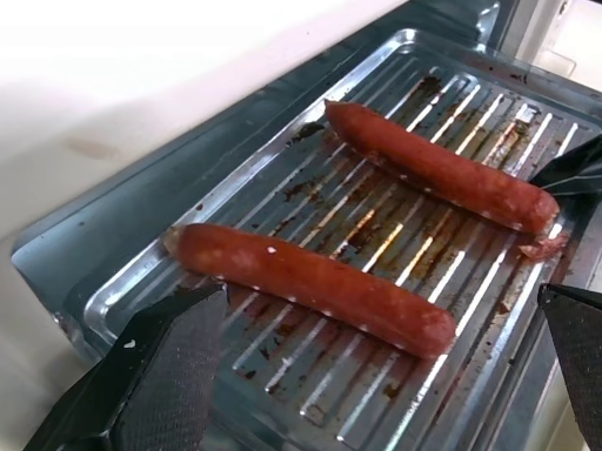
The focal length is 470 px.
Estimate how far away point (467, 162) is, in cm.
19.9
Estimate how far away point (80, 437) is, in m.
0.06
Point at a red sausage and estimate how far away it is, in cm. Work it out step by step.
Location: (266, 264)
Edges: (170, 230), (453, 337)
Apparent size = sqrt((453 - 170)^2 + (337 - 230)^2) = 303 px
Physical size ≈ 11.5 cm
Depth = focal length * physical size / apparent size = 470 * 11.5 / 303 = 17.8 cm
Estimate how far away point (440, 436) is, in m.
0.15
